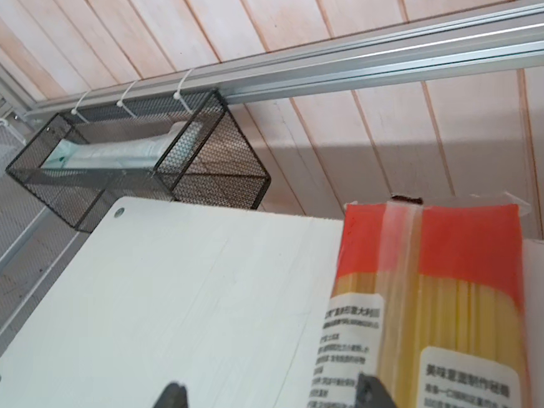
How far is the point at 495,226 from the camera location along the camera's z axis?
0.189m

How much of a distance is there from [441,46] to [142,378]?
28.7 cm

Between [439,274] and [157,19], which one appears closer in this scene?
[439,274]

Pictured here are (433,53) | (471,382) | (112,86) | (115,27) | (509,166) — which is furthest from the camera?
(112,86)

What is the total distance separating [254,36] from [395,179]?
218 millimetres

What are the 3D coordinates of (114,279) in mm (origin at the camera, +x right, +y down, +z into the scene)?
(-129, 56, 348)

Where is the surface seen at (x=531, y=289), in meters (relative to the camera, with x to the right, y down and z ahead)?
(0.116, 0.035, 0.191)

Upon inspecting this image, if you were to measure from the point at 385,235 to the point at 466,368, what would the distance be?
63mm

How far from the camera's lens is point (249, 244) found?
29.6 centimetres

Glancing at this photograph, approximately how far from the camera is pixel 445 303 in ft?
0.575

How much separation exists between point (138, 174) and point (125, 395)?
0.178m

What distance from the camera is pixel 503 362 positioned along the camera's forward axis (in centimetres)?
15.9

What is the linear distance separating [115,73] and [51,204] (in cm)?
20.3

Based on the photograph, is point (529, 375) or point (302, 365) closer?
point (529, 375)

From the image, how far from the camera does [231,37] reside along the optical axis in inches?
16.55

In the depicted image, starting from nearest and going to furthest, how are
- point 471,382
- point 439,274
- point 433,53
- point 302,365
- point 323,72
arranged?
point 471,382 < point 439,274 < point 302,365 < point 433,53 < point 323,72

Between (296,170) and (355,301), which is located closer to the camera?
(355,301)

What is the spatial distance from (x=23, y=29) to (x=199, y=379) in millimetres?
542

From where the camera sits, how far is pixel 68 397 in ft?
0.955

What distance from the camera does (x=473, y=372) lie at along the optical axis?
15.8 centimetres

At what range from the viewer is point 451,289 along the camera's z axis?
0.177 m

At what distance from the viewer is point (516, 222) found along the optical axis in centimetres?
19.3

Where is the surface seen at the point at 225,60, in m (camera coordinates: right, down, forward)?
(-0.052, -0.148, 0.447)
